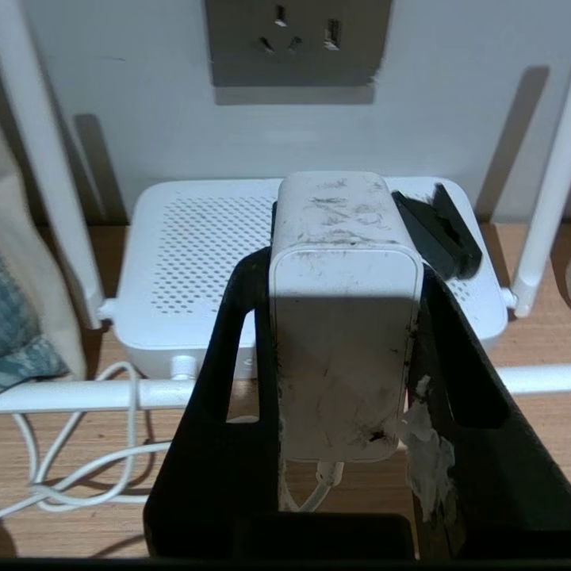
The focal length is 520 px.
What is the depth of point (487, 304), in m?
0.281
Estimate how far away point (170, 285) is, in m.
0.299
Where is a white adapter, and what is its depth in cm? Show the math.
Position in the image: (334, 334)
Endpoints: (270, 317), (415, 317)
Span in the image = 415 - 270 = 145 px
Real span ≈ 3.1 cm
Distance from the camera = focal length * real span / span in the image = 520 * 3.1 / 145 = 11.1 cm
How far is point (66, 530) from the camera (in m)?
0.243
